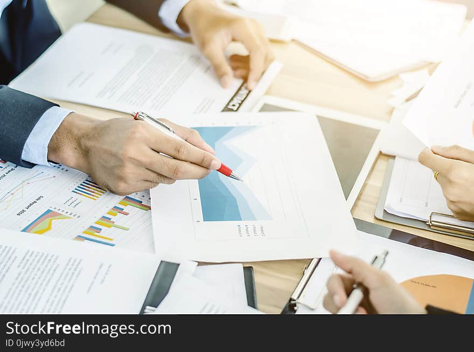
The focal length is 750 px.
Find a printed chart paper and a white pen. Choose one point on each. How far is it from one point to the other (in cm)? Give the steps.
Printed chart paper: at (260, 201), depth ≈ 76.1 cm
White pen: at (173, 134), depth ≈ 76.0 cm
Offset across the image ≈ 11.1 cm
Depth offset = 76.1 − 76.0 = 0.1 cm
Total distance = √(offset across the image² + depth offset²) = √(11.1² + 0.1²) = 11.1 cm
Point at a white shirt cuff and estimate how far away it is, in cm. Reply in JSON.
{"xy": [43, 136], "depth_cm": 79.7}
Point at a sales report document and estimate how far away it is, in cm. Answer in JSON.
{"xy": [134, 75], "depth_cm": 94.5}
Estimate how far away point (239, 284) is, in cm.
69.5
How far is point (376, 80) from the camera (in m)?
0.958
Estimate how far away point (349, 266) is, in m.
0.649
